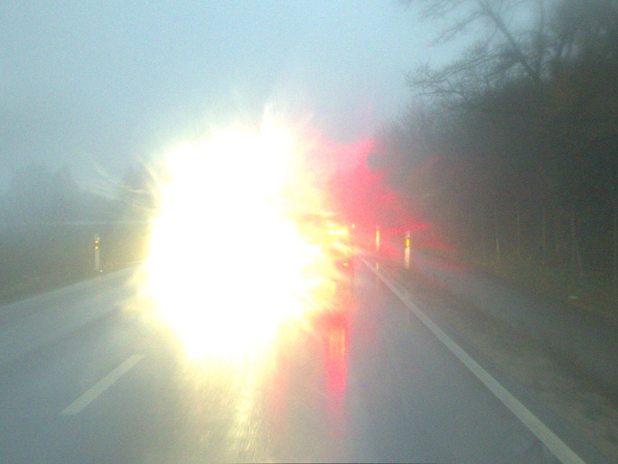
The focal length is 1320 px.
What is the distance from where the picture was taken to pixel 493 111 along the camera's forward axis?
40510 millimetres

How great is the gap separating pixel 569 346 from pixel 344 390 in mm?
9846

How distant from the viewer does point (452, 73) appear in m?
40.5

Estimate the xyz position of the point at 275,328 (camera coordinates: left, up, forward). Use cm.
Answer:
(60, -172, 2385)

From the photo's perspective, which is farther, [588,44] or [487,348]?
[588,44]

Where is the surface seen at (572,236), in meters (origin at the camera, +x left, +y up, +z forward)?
(-8.20, -0.15, 41.13)

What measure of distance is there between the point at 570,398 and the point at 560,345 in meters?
2.88

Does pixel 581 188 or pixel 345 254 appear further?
pixel 581 188

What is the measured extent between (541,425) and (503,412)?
3.47 ft

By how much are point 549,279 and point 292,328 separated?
451 inches

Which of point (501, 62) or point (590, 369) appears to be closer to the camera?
point (590, 369)

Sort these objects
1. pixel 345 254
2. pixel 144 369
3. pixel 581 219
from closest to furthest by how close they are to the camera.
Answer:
pixel 144 369
pixel 345 254
pixel 581 219

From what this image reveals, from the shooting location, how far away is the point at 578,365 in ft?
44.7

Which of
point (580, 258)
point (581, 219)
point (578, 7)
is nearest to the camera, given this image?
point (578, 7)

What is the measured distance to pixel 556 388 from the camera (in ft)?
40.3

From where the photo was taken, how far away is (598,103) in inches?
1168

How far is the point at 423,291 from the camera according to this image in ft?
121

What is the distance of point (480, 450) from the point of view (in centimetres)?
850

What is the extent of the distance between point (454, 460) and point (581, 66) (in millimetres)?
19457

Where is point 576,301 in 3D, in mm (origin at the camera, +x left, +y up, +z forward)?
(-5272, -1352, 26001)

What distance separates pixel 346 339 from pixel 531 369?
10152 millimetres

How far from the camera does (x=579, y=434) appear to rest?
32.2 ft

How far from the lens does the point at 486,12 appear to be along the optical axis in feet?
131
